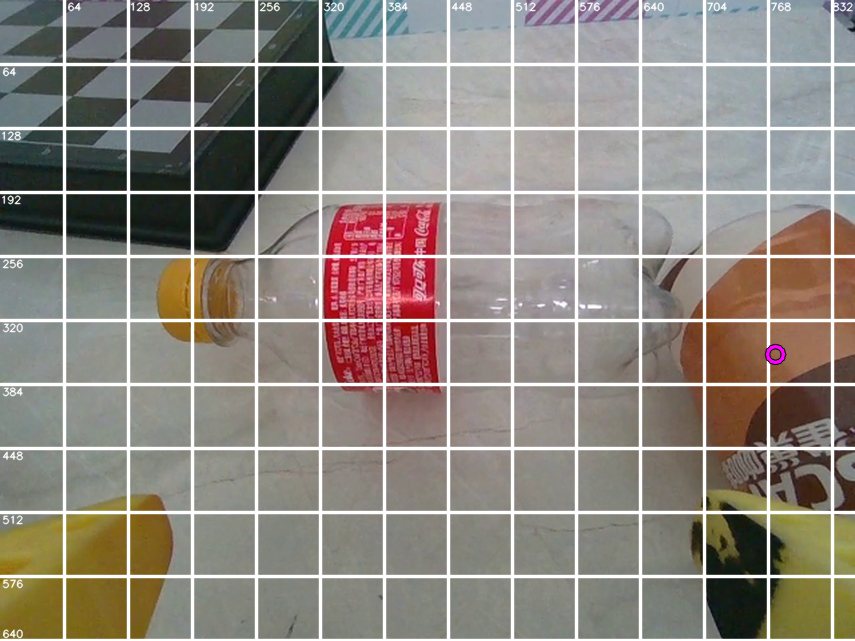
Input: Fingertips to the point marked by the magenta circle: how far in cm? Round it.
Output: 9 cm
